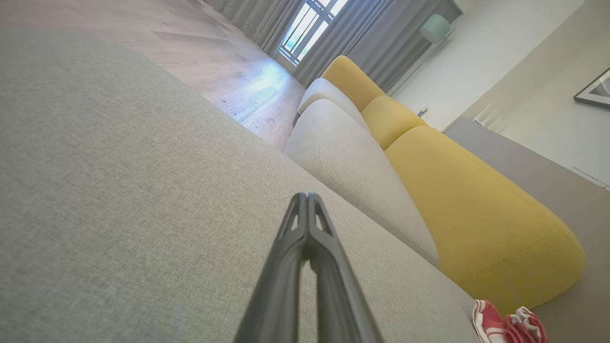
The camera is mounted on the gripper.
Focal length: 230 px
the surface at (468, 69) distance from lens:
2.009m
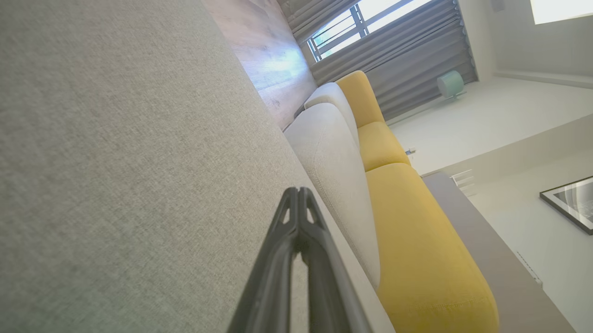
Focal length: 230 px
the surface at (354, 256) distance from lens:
0.519m
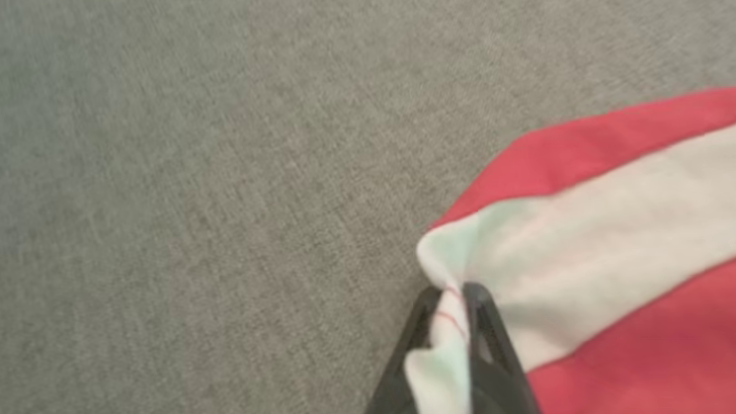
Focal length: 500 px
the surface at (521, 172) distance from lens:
0.123m
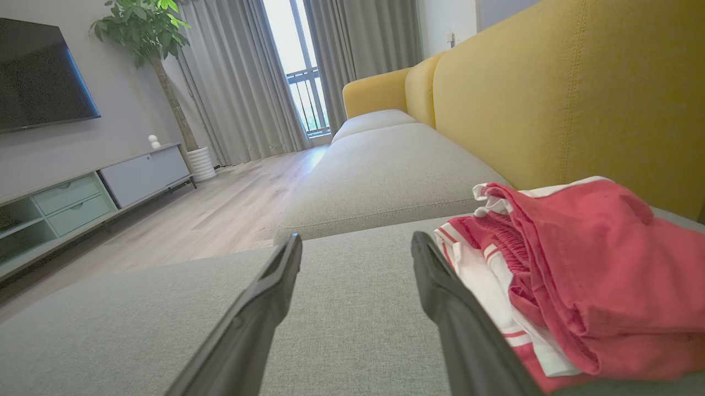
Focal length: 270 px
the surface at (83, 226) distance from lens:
1.753m
